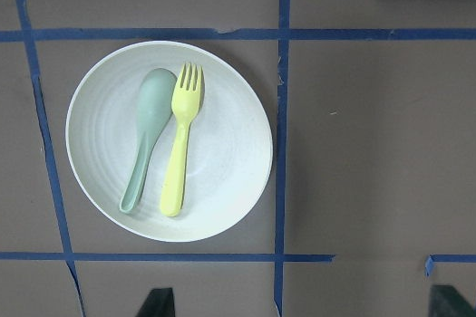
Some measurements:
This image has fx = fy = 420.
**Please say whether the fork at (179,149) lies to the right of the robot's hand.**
Nope

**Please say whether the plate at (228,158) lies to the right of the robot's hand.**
Nope

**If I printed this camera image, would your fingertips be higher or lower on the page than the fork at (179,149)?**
Lower

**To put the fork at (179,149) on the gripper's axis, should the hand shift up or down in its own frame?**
up

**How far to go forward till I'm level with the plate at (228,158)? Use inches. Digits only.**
11.0

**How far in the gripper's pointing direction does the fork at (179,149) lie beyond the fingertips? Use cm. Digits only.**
26.8

